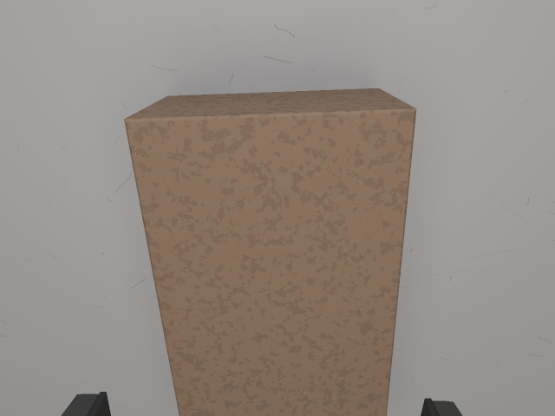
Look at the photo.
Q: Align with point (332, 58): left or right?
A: right
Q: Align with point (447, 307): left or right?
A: right
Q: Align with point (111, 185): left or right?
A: left
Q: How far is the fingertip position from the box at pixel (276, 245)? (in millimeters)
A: approx. 54 mm
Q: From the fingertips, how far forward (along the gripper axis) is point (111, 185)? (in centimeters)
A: approx. 7.6 cm
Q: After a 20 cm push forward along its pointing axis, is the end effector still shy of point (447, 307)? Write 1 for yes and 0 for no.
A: 0
